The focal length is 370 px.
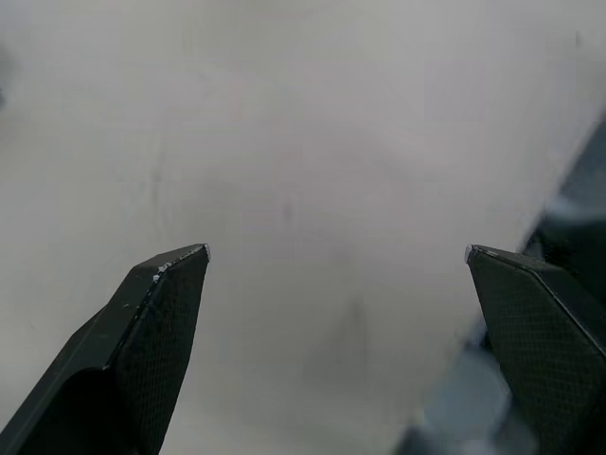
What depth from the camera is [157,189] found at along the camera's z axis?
142 millimetres

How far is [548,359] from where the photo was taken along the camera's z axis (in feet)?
0.218

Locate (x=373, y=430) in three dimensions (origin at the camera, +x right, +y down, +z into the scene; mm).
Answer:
(25, 73, 131)

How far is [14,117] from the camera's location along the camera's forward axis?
14.1 cm

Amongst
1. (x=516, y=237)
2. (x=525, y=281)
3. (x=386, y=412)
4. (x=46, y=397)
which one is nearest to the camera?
(x=46, y=397)

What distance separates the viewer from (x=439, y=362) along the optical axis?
5.76 inches

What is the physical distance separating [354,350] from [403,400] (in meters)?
0.027

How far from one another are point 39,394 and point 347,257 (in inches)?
4.38

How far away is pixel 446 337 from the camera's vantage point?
14.8cm

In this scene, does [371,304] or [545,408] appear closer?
[545,408]

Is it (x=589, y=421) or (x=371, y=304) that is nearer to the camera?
(x=589, y=421)

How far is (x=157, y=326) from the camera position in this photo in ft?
0.222

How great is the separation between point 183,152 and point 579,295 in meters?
0.135

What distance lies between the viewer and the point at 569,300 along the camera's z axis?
0.065m

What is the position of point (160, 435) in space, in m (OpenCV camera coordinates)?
(-0.027, 0.039, 0.069)

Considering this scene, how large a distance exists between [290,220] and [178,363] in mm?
80

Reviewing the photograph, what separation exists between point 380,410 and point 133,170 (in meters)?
0.130

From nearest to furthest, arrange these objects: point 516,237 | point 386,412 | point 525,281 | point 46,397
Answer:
point 46,397, point 525,281, point 386,412, point 516,237

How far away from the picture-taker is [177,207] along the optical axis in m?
0.141

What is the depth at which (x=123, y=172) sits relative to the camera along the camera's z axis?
0.466 feet

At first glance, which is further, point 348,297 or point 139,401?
point 348,297

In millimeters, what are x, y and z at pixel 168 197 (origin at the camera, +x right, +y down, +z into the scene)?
(-52, -11, 142)

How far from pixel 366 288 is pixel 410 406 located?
47 mm
